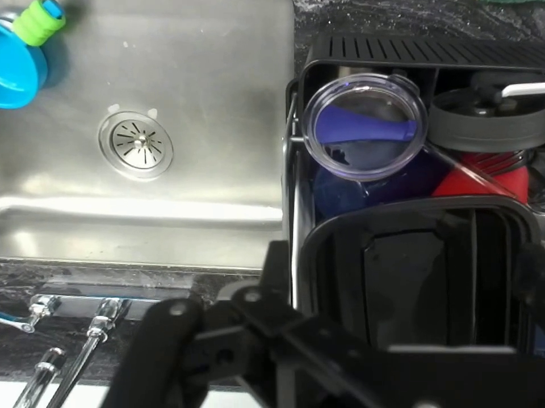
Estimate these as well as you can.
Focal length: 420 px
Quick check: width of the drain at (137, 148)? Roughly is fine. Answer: roughly 11 cm
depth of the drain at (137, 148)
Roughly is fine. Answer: roughly 67 cm
